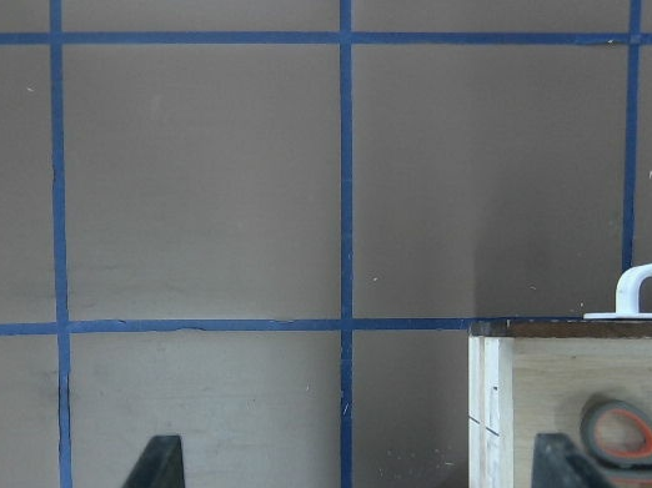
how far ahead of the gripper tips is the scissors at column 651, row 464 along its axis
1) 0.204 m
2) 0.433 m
1

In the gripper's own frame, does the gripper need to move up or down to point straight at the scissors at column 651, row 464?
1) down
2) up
1

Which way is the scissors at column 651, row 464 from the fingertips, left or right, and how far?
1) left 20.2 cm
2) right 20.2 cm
2

